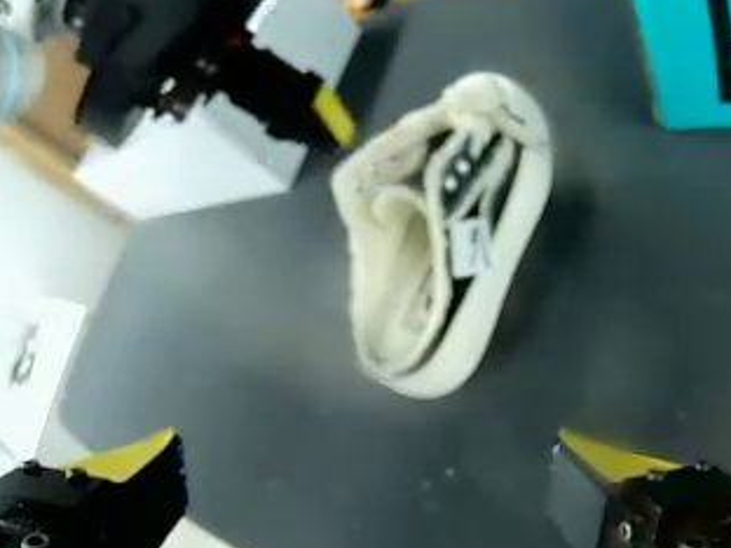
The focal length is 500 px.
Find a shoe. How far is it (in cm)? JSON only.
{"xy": [441, 200], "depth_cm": 29.1}
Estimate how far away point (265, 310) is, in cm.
47.0
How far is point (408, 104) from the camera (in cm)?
50.3
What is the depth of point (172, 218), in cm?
69.6
